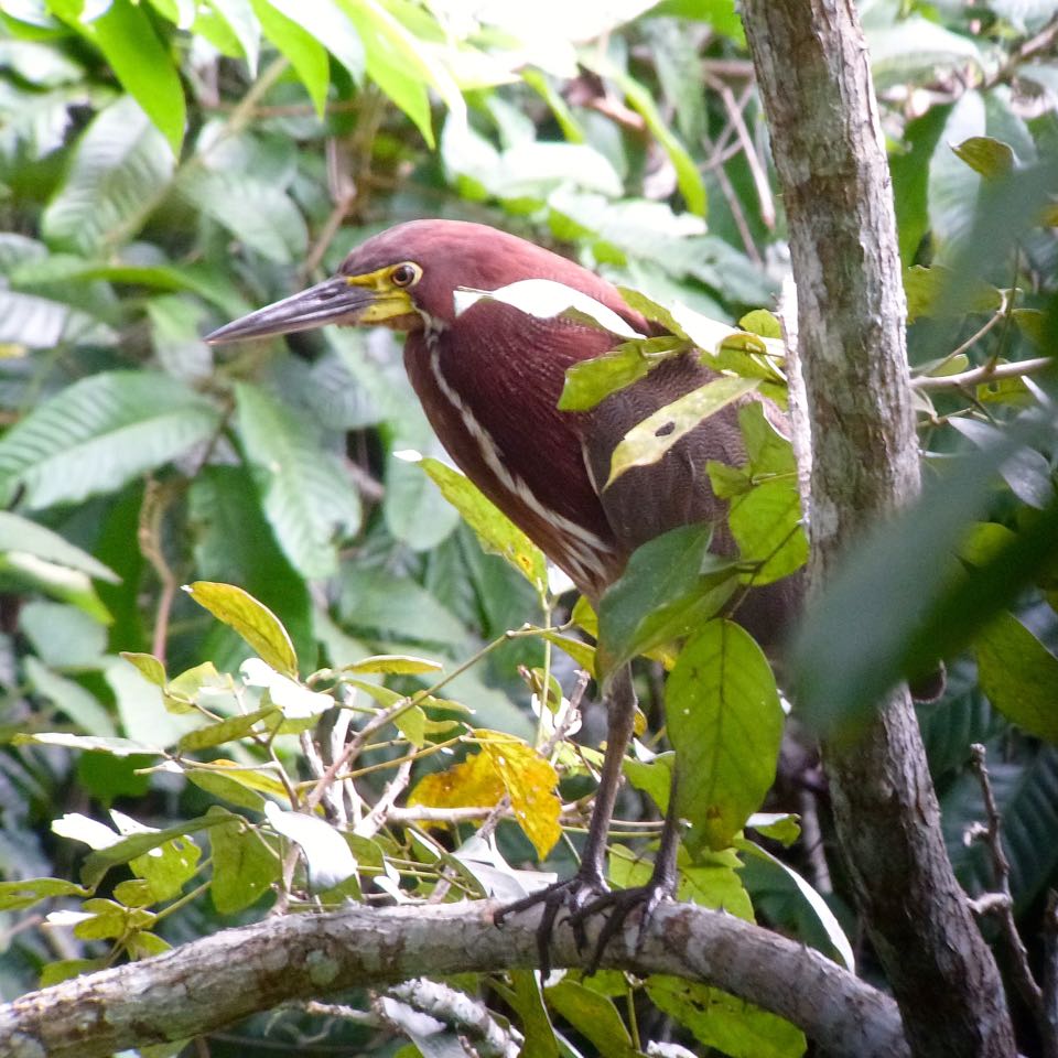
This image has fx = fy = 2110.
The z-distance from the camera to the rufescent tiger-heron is 1.3 m.
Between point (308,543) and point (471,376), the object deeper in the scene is point (308,543).
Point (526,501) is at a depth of 1.3 m.
